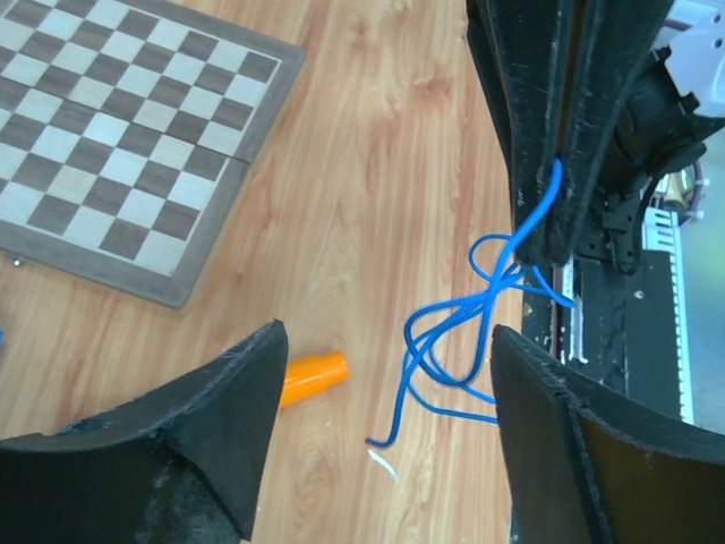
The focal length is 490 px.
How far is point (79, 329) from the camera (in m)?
0.397
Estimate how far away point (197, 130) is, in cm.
44.4
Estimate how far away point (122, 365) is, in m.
0.394
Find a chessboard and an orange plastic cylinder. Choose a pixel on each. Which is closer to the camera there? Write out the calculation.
Chessboard: at (91, 108), depth ≈ 43.6 cm
Orange plastic cylinder: at (314, 373), depth ≈ 38.9 cm
Compare the depths: 38.9 < 43.6
Closer: orange plastic cylinder
